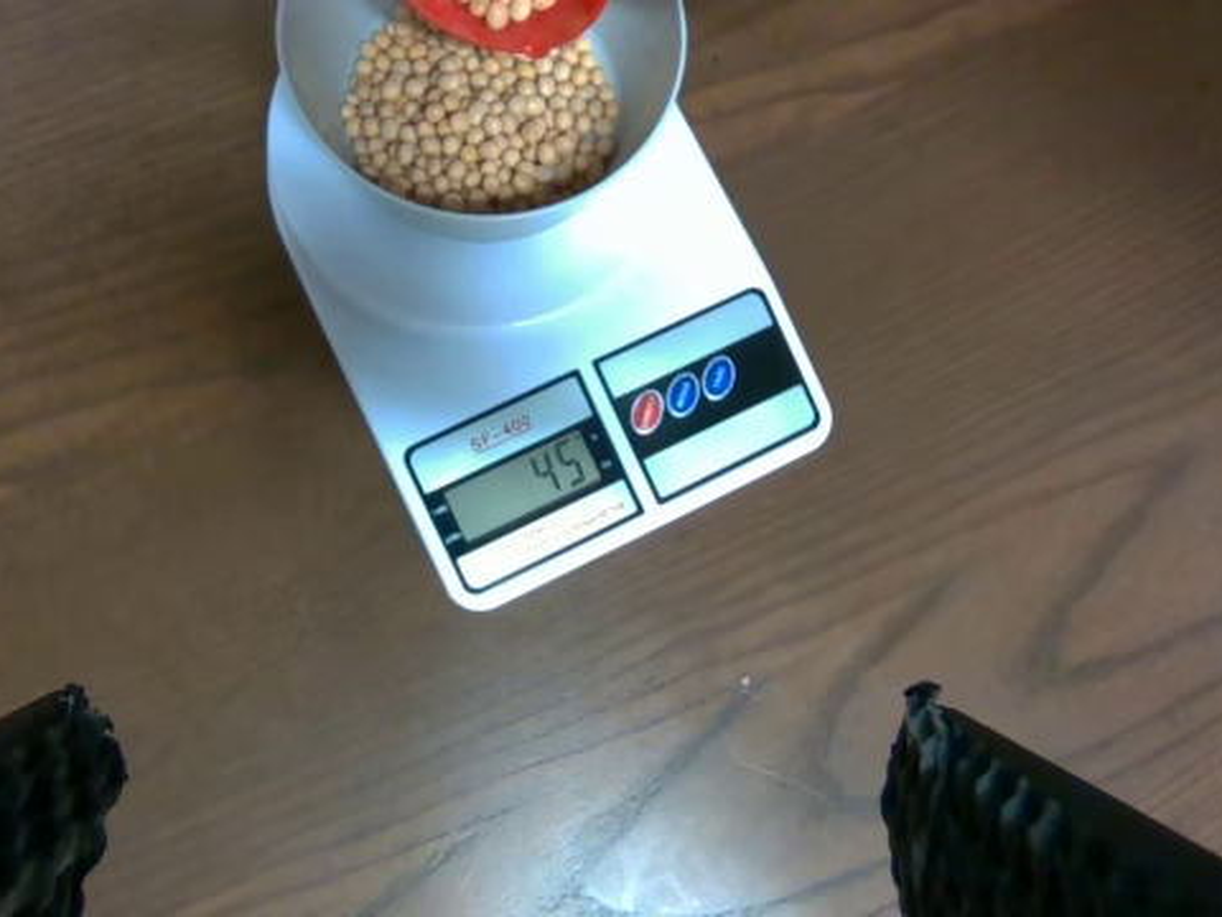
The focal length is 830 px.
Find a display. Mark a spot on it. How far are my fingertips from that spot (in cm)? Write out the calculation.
Where the fingertips would meet: at (499, 753), depth ≈ 9.5 cm
Display: at (548, 472), depth ≈ 28.7 cm
Ahead = object depth − fingertip depth = 28.7 − 9.5 = 19.2 cm
Right of the fingertips ≈ 1.5 cm
Down from the fingertips ≈ -3.0 cm
Total distance = √(ahead² + right² + down²) = √(19.2² + 1.5² + (-3.0)²) = 19.5 cm
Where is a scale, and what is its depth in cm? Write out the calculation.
Position in the image: (579, 368)
Opposite edges: (342, 364), (720, 188)
Size in the image = √((720 − 342)² + (364 − 188)²) = 417 px
Real size ≈ 15.0 cm
Distance from the camera = focal length × real size ÷ size in the image = 830 × 15.0 ÷ 417 = 29.9 cm
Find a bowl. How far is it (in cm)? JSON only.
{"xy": [650, 54], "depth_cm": 25.9}
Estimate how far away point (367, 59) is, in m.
0.274
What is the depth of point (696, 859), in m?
0.286
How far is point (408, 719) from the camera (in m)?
0.289
